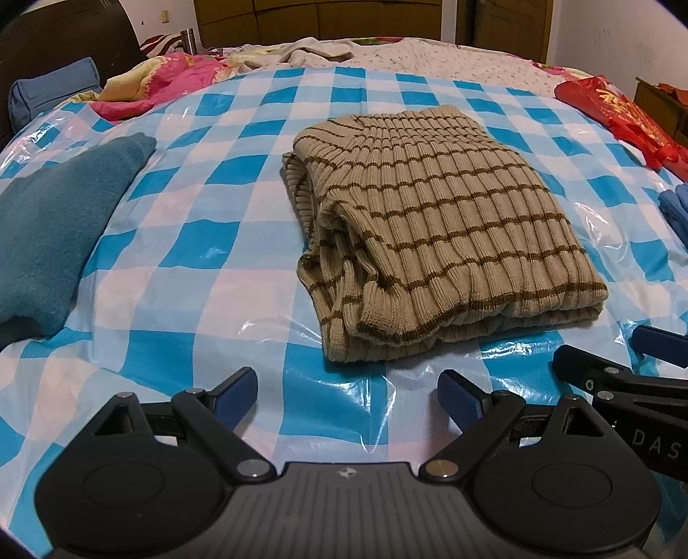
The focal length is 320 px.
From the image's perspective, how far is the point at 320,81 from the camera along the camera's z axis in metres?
0.439

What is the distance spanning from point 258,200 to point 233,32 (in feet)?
7.387

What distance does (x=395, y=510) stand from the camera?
4.8cm

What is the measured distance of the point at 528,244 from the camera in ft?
0.548

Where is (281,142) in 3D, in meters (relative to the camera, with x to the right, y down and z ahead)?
(-0.074, -0.176, 0.332)

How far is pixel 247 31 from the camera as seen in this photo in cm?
153.6

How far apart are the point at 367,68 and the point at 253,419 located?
0.613 meters

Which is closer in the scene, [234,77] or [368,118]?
[368,118]

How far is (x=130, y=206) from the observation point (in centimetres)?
27.6

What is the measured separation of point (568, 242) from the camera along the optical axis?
0.164m

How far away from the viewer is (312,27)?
1.551 meters

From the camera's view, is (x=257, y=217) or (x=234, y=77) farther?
(x=234, y=77)

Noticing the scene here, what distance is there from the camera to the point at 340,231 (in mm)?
184

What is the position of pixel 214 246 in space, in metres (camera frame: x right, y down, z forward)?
(-0.100, -0.038, 0.226)

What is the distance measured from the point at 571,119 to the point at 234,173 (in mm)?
534

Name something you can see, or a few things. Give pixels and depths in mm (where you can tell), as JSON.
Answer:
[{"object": "pink quilt", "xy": [163, 86], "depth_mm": 587}, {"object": "folded teal garment", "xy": [56, 232]}, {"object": "blue-and-white checked plastic sheet", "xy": [206, 241], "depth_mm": 230}, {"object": "blue pillow", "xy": [52, 90]}]

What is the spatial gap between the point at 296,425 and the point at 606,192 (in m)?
0.402

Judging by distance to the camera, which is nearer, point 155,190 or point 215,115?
point 155,190
